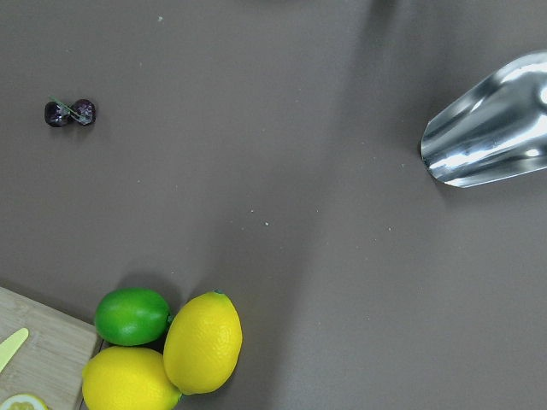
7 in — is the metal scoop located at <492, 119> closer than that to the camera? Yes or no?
No.

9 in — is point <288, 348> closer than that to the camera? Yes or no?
No.

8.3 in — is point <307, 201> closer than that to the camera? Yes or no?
No.

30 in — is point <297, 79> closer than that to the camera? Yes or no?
Yes.

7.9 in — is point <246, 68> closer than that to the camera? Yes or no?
No.

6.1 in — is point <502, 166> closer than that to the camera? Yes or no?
No.

